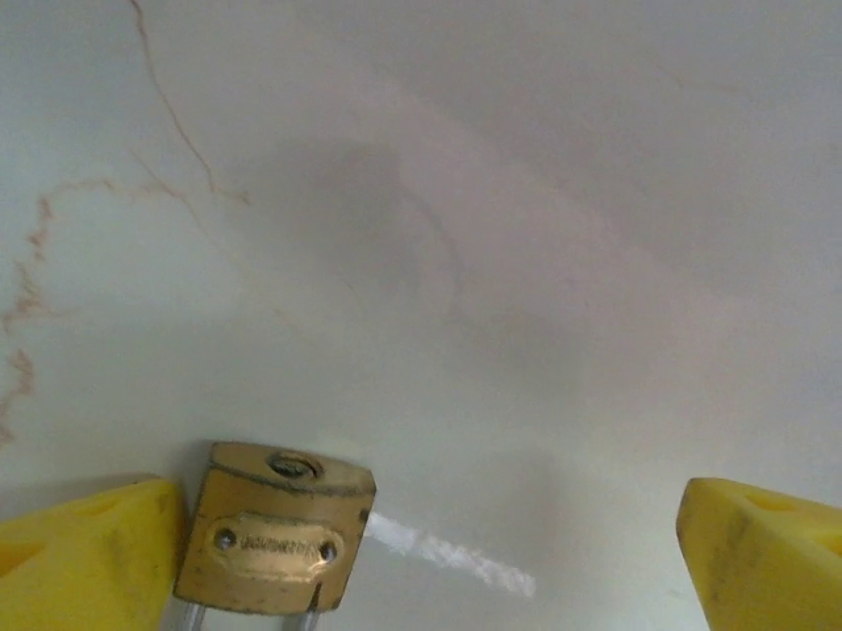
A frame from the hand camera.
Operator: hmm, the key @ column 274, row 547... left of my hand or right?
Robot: left
